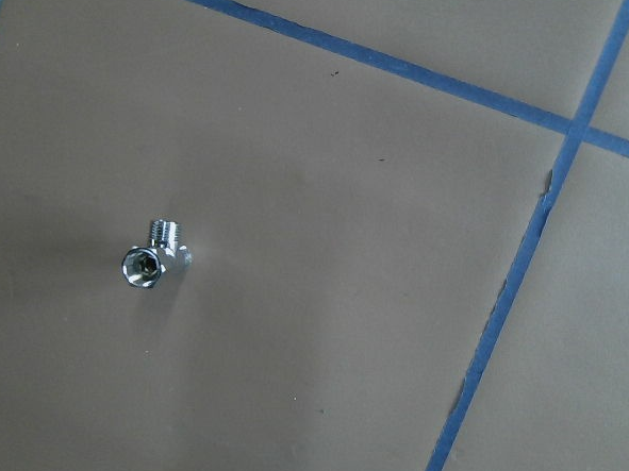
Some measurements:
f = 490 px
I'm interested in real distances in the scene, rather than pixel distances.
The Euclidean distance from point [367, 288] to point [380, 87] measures thirteen centimetres.
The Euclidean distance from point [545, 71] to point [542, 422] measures twenty-three centimetres.
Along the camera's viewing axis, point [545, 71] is thirty-two centimetres out.
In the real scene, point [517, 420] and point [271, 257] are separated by twenty centimetres, point to point.
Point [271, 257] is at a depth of thirty-four centimetres.
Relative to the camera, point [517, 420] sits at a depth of thirty-three centimetres.
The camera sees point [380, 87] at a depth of thirty-two centimetres.
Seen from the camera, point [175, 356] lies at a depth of thirty-five centimetres.
